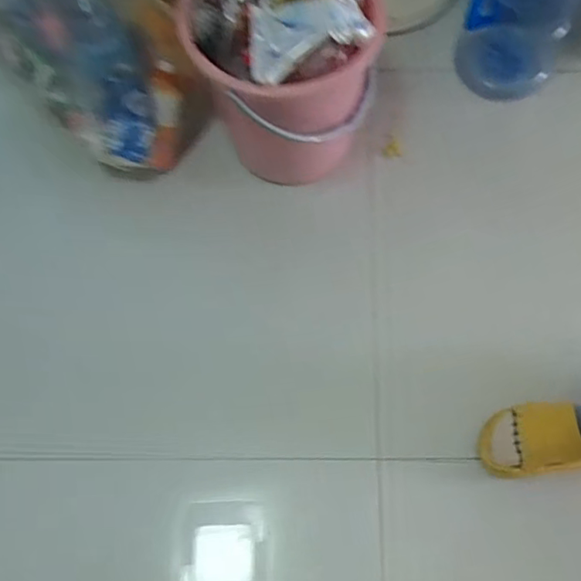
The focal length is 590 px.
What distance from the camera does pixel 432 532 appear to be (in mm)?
938

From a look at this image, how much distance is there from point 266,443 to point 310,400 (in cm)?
10.4

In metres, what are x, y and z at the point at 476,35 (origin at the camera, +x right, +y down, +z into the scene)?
(0.352, -0.479, 1.123)

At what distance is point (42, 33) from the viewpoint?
0.952 m

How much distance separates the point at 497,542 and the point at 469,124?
2.660ft

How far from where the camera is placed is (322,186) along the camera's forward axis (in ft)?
3.901

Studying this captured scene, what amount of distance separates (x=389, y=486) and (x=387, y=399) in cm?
14.4

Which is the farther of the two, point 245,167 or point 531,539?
point 245,167

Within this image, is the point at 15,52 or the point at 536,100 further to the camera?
the point at 536,100

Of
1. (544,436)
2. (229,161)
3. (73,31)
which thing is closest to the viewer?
(544,436)

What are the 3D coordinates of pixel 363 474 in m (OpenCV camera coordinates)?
(0.120, 0.302, 0.935)

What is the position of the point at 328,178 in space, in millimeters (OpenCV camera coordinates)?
(76, -216, 1158)

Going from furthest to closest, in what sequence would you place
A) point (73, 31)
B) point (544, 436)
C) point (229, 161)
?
point (229, 161) → point (73, 31) → point (544, 436)

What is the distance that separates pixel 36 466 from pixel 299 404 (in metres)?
0.425

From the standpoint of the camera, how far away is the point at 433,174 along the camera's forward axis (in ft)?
4.064

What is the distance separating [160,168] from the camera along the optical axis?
3.599ft

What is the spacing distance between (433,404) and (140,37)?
765 mm

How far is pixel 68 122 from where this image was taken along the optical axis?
1.004 meters

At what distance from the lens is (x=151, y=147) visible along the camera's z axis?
105.9 cm

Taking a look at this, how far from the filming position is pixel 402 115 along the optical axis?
1.180m

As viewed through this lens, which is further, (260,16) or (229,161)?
(229,161)

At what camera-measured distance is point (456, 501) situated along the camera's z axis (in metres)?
0.939

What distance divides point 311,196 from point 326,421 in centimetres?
47.6
